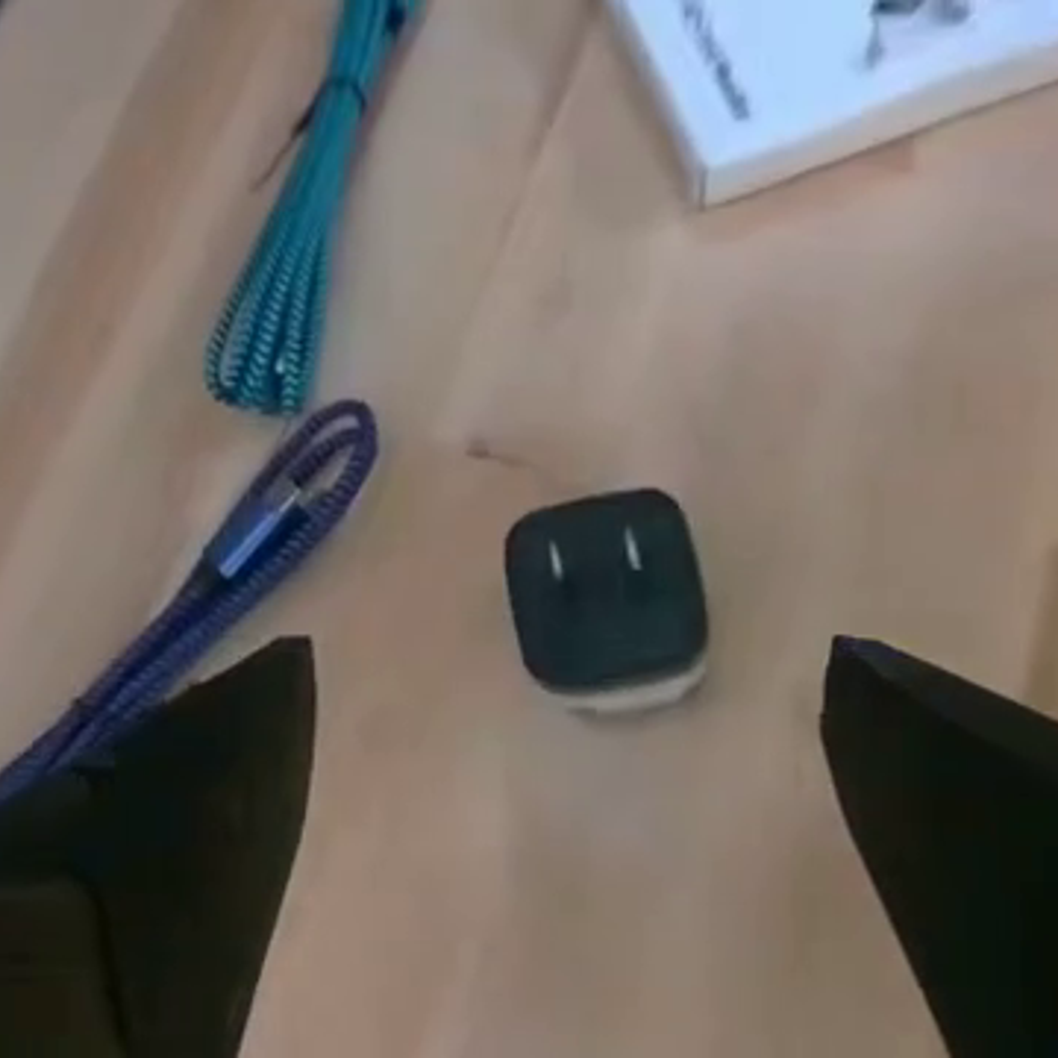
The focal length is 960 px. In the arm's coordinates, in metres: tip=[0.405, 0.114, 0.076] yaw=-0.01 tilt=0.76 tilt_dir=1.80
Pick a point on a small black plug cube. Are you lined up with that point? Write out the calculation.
Small black plug cube: pixel (609, 598)
Where the gripper would land, going straight down: (647, 777)
Gap right in the picture: about -0.002 m
Gap up in the picture: about 0.025 m
Picture right, in the arm's axes = (cos(yaw), sin(yaw)) = (cos(-0.01), sin(-0.01)) = (1.000, -0.010)
Picture up, in the arm's axes = (-sin(yaw), cos(yaw)) = (0.010, 1.000)
Move = gap right * picture right + gap up * picture up = -0.002 * (1.000, -0.010) + 0.025 * (0.010, 1.000) = (-0.002, 0.025) m
Goal = tip + move = (0.405, 0.114) + (-0.002, 0.025) = (0.403, 0.139) m
Length of the move = sqrt((-0.002)^2 + 0.025^2) = 0.025 m
Lined up (within 0.02 m)? 0.025 >= 0.02, so no
